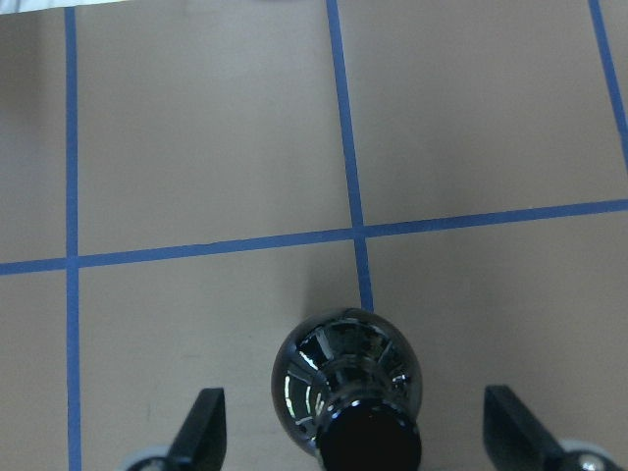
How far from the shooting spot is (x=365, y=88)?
405 mm

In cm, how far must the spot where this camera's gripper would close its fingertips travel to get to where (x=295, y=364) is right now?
5.1

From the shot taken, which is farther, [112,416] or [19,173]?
[19,173]

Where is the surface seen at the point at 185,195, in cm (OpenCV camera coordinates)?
(-11.3, -3.3, 38.9)

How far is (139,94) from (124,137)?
4.2cm

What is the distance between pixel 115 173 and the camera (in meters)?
0.39

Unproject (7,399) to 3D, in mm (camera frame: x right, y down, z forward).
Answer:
(-248, 132, 360)

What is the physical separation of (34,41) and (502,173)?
0.44 meters

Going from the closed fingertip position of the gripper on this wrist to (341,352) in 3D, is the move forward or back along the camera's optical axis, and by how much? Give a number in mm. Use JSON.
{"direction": "forward", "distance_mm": 33}

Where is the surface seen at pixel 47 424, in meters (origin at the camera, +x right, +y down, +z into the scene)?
(-0.214, 0.150, 0.357)

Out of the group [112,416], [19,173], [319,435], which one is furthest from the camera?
[19,173]

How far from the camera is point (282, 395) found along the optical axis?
21.2 centimetres

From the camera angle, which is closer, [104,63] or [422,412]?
[422,412]

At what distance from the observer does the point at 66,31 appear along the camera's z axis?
16.31 inches

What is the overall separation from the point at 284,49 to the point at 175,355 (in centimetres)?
28.3

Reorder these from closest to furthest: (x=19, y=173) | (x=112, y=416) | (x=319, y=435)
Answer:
(x=319, y=435), (x=112, y=416), (x=19, y=173)

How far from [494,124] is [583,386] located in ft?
0.75

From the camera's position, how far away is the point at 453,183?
15.38 inches

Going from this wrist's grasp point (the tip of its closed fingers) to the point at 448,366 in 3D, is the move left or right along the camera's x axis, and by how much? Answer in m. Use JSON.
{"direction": "right", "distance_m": 0.093}

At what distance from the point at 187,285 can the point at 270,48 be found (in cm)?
22.3

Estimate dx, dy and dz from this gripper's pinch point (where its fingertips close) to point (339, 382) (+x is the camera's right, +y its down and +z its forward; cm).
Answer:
(-0.4, -0.3, 1.1)

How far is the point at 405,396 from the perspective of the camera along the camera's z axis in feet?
0.69

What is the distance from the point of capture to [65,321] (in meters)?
0.37

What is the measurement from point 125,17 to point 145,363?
1.021 feet

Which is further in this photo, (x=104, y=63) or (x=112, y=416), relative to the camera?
(x=104, y=63)

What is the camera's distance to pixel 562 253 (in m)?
0.38

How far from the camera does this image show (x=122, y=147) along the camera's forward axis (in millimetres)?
396
